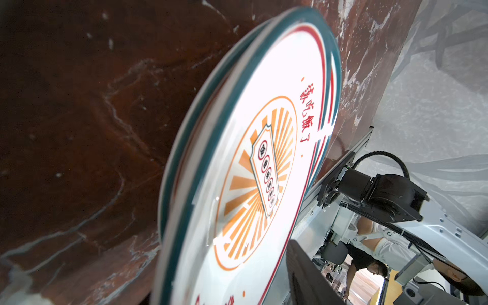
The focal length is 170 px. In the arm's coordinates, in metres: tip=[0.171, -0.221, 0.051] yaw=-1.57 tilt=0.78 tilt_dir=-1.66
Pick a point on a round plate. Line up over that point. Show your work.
Round plate: pixel (253, 161)
Going straight down, the gripper lands at: (224, 232)
Gap right in the picture ≈ 0.029 m
Gap up in the picture ≈ 0.032 m
Picture right, in the arm's axes = (cos(yaw), sin(yaw)) = (cos(-1.57), sin(-1.57)) = (0.001, -1.000)
Picture up, in the arm's axes = (-sin(yaw), cos(yaw)) = (1.000, 0.001)
Move = gap right * picture right + gap up * picture up = 0.029 * (0.001, -1.000) + 0.032 * (1.000, 0.001) = (0.032, -0.029) m
Goal = tip + move = (0.171, -0.221) + (0.032, -0.029) = (0.203, -0.250) m
Length of the move = sqrt(0.032^2 + (-0.029)^2) = 0.043 m
Already lined up (within 0.02 m)? 0.043 >= 0.02, so no
